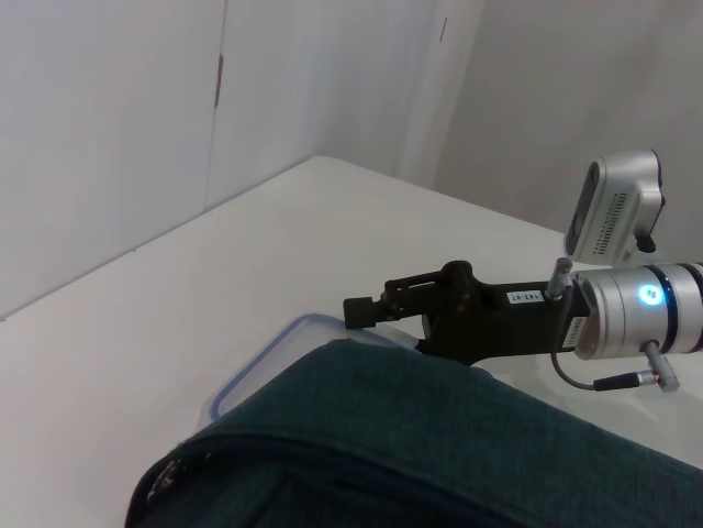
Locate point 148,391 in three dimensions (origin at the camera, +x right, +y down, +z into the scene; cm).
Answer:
(-11.9, 7.6, 41.1)

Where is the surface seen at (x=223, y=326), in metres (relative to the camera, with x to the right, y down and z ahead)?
(-0.088, 0.043, 0.487)

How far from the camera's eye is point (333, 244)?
0.64m

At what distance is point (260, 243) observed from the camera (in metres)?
0.61

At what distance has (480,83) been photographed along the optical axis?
1491 millimetres

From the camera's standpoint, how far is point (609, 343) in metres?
0.42

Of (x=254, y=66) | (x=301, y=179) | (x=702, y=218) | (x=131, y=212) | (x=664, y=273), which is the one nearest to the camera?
(x=664, y=273)

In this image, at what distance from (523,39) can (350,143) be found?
2.218ft

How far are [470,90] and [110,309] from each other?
1.20 meters

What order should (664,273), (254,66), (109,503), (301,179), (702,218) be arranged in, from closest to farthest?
1. (109,503)
2. (664,273)
3. (254,66)
4. (301,179)
5. (702,218)

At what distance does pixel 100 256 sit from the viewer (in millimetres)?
502

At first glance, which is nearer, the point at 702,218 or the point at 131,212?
the point at 131,212

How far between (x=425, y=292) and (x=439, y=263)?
23.1 centimetres

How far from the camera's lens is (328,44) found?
0.73 metres

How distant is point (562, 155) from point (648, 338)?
1147 mm

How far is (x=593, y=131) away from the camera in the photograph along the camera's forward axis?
144.0 cm

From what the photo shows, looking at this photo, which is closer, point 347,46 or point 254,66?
point 254,66

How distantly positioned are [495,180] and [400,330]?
110.8 centimetres

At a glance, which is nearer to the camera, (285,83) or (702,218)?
(285,83)

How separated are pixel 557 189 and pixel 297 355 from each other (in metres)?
1.19

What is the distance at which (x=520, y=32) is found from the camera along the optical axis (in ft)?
4.66

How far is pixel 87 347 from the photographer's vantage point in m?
0.43

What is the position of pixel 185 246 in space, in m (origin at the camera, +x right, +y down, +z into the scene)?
(-0.135, -0.017, 0.568)
